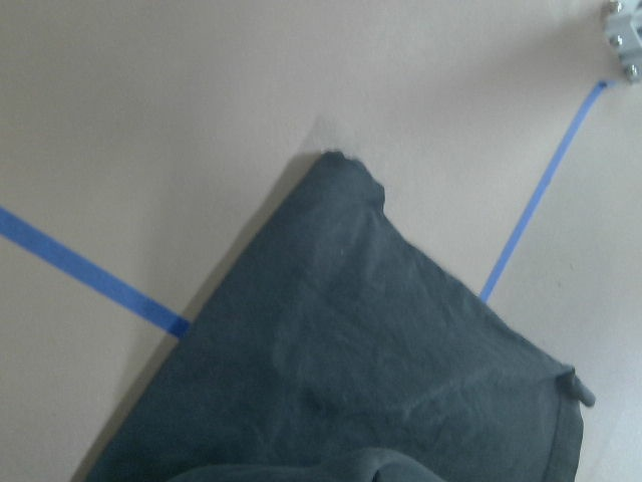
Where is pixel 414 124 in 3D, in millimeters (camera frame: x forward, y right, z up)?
(299, 60, 77)

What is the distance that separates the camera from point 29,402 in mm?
206

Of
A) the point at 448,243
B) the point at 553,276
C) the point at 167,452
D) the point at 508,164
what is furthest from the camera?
the point at 553,276

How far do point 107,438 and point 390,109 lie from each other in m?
0.238

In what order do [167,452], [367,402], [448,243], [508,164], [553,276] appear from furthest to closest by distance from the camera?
[553,276]
[508,164]
[448,243]
[367,402]
[167,452]

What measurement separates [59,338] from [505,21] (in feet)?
1.123

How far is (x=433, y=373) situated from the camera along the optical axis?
317 millimetres

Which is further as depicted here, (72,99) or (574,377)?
(574,377)

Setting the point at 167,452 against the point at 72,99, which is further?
the point at 167,452

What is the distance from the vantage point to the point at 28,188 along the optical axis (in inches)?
7.77

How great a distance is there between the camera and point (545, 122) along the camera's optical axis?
364 millimetres

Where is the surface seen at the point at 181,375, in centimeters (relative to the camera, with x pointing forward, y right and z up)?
(23.4, -7.1, -6.6)

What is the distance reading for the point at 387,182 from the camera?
0.958ft

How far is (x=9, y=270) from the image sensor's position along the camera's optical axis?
0.644 ft

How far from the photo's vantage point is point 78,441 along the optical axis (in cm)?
21.7

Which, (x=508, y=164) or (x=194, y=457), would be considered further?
(x=508, y=164)

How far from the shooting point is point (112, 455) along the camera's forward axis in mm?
222

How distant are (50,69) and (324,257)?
0.158 meters

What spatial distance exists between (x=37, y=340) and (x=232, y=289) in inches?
3.51

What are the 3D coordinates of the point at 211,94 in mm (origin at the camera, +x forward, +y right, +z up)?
(233, -55, 74)

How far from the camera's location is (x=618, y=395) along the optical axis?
0.459 metres

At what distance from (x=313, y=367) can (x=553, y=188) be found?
0.819 feet

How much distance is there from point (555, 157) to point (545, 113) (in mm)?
36
